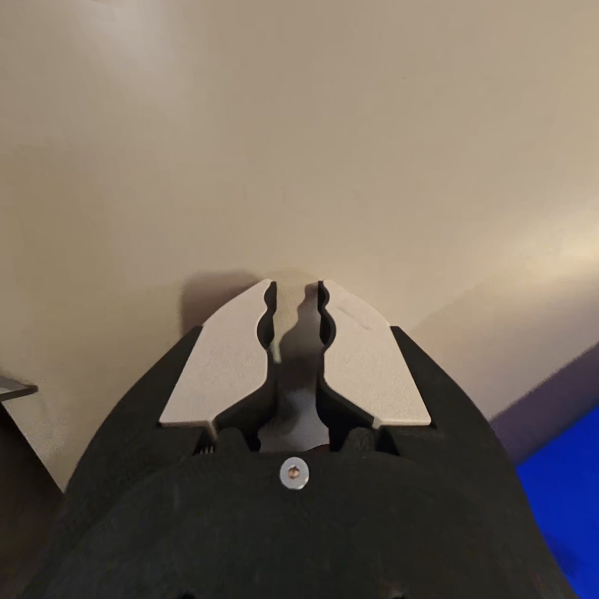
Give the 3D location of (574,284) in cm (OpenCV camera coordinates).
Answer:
(16.9, -0.9, 15.4)

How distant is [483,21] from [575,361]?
0.753 feet

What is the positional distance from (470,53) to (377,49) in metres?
0.063

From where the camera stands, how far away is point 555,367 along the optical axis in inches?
5.84

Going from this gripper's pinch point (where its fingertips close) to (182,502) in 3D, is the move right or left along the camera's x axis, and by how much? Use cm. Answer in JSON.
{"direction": "left", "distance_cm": 2.0}

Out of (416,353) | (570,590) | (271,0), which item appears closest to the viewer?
(570,590)

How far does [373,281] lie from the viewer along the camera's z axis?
0.151m

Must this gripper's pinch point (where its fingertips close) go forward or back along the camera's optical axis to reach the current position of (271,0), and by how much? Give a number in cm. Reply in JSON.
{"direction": "forward", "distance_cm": 2.2}

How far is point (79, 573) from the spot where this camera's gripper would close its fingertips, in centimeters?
12.2

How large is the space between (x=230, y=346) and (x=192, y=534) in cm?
5.0

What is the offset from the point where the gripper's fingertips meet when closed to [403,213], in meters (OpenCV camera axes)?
(0.066, -0.045, 0.011)

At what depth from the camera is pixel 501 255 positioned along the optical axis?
155 millimetres

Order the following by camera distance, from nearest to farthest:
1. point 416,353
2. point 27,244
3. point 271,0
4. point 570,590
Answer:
point 570,590, point 416,353, point 27,244, point 271,0

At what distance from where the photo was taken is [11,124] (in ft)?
0.500

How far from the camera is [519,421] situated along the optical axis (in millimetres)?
144

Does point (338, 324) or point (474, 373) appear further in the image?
point (474, 373)

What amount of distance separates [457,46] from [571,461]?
25.5 cm

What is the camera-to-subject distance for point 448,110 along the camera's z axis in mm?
163

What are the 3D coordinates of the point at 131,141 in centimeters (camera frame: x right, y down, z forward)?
(-10.3, -9.7, 15.4)

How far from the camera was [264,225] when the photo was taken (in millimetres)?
152

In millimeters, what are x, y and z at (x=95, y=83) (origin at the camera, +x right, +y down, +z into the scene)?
(-127, -135, 157)

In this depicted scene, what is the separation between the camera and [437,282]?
0.152 meters

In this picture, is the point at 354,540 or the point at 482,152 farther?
the point at 482,152

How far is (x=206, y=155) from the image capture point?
155mm

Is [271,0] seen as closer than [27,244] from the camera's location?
No

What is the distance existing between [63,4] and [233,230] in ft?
0.606

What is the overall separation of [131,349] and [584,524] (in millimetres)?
220
